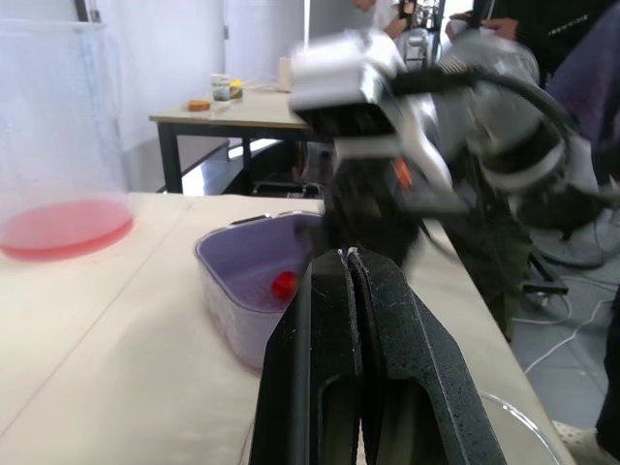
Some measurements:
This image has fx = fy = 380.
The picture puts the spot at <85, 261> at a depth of 479 mm.
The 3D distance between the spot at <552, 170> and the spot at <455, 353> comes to 277 mm.
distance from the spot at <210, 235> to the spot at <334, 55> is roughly 254 mm
